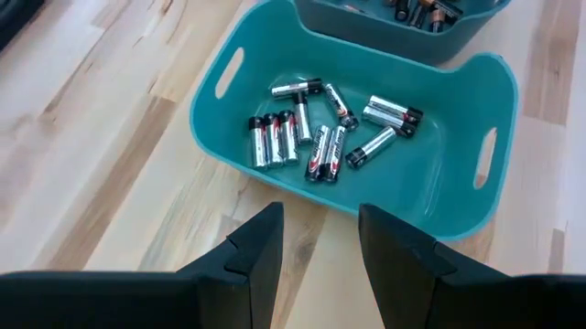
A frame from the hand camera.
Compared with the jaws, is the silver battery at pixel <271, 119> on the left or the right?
For the silver battery at pixel <271, 119>, it's left.
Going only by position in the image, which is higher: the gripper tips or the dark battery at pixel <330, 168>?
The dark battery at pixel <330, 168> is higher in the image.
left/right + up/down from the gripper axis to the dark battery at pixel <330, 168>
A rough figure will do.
The alignment correction needed for the dark battery at pixel <330, 168> in the tool frame is 2 cm to the right and 3 cm down.
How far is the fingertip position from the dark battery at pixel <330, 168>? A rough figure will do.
About 15 cm from the dark battery at pixel <330, 168>.
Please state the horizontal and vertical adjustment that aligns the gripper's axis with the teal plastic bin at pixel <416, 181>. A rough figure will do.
In the end effector's frame, pointing the fingers straight at the teal plastic bin at pixel <416, 181> calls for a shift of 9 cm to the right and 4 cm down.
